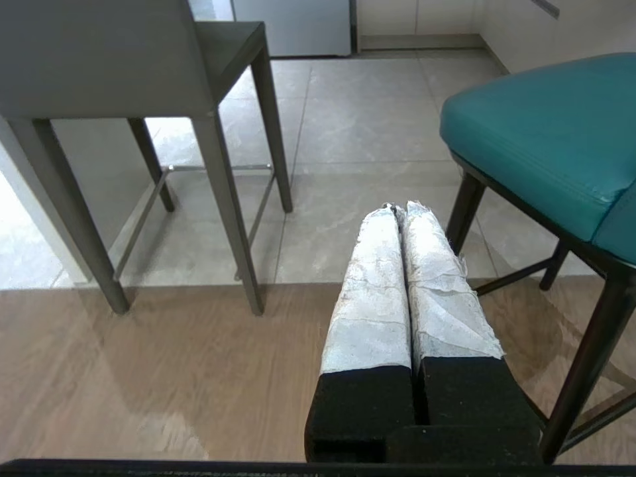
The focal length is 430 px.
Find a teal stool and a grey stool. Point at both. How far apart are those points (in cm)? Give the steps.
Teal stool: pixel (625, 144), depth ≈ 48.5 cm
Grey stool: pixel (74, 58), depth ≈ 67.2 cm
Gap across the image ≈ 77.1 cm
Depth gap = 67.2 - 48.5 = 18.7 cm
Distance = √(gap across the image² + depth gap²) = √(77.1² + 18.7²) = 79.3 cm
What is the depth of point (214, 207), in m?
1.433
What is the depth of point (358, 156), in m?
1.674
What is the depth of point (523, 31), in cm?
185.9
